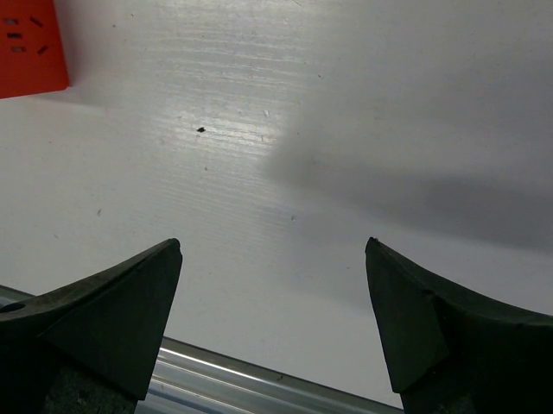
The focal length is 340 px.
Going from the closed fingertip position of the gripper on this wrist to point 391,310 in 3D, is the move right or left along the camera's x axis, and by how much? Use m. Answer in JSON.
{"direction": "right", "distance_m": 0.042}

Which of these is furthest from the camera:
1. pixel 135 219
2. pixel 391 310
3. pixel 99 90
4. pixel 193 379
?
pixel 193 379

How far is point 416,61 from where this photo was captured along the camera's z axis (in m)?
0.151

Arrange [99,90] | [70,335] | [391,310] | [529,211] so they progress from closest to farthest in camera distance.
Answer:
[70,335] < [391,310] < [529,211] < [99,90]

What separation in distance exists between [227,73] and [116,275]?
0.120m

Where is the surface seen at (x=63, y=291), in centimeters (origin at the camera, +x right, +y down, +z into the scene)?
(-5.9, 2.3, 9.0)

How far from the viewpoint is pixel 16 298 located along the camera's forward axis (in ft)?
1.058

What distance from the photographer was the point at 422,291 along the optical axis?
3.49 inches

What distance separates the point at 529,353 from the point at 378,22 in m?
0.143

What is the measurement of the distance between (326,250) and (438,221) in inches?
2.56

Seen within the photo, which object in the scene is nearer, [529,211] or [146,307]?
[146,307]

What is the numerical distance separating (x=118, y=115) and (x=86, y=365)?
0.166 meters

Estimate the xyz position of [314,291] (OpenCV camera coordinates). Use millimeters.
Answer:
(21, 56, 220)

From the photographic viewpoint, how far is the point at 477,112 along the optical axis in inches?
6.00

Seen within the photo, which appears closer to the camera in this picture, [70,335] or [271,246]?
[70,335]

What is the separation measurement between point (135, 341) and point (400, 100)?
148 millimetres

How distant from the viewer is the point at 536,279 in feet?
0.579

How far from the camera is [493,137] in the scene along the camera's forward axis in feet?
0.507

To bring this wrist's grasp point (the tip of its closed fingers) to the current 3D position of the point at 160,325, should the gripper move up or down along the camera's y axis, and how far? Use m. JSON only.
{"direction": "down", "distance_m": 0.027}

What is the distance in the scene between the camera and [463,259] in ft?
0.601

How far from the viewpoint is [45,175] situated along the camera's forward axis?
24.6cm

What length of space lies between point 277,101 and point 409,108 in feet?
0.214

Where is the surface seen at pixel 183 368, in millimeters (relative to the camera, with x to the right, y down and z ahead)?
(-87, 143, 295)

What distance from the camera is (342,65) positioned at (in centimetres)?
16.0

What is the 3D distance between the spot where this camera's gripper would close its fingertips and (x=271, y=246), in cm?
6.6

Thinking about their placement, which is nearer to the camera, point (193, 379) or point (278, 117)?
point (278, 117)

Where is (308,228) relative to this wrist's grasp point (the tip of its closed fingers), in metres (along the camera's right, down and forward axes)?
(0.021, -0.004, 0.053)
